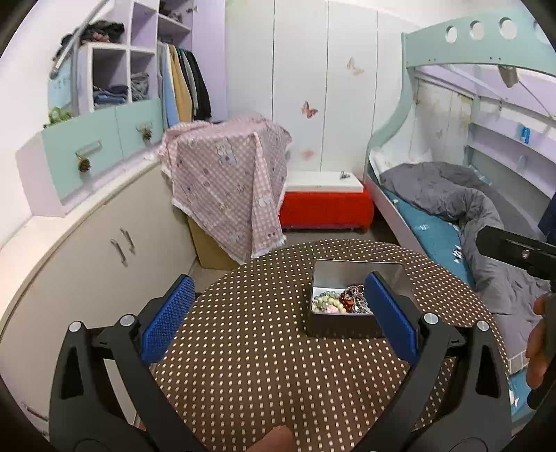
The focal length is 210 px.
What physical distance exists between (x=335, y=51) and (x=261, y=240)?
141.5cm

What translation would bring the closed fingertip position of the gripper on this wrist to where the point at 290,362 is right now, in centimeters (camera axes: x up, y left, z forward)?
(-15.4, -1.4, 9.8)

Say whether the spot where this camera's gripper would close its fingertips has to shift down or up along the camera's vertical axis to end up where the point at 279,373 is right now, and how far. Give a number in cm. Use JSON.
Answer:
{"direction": "down", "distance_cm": 16.3}

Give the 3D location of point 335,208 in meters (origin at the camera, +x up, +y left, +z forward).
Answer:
(0.050, -0.391, 1.472)

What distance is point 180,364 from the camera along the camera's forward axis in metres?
0.214

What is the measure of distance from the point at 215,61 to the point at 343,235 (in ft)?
5.282

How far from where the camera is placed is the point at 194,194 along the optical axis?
1.017 m

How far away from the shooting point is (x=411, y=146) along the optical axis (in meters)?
1.511

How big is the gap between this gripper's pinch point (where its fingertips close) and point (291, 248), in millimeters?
301

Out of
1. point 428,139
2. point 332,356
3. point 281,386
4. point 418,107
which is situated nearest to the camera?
point 281,386

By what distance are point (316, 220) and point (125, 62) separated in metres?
1.514

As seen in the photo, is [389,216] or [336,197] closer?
[389,216]

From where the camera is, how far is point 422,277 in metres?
0.333

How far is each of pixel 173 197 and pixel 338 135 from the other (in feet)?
4.129

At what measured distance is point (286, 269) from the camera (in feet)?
1.237

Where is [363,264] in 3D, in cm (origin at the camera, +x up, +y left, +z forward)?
(-7.3, -12.4, 29.5)

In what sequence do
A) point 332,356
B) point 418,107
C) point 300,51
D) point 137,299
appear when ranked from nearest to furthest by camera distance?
point 332,356 → point 137,299 → point 300,51 → point 418,107

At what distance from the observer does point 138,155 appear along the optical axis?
2.643 ft

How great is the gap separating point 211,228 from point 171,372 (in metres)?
0.924

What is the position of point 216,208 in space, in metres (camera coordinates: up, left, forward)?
(0.034, 0.311, 1.039)

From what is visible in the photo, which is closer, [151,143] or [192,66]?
[151,143]

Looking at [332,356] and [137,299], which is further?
[137,299]

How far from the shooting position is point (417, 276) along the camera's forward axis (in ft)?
1.105

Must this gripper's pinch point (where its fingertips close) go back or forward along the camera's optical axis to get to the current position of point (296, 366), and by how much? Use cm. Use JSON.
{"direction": "forward", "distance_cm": 9.4}

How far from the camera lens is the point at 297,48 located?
3.942 ft

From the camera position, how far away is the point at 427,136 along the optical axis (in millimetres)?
1449

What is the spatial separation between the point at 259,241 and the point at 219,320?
2.355ft
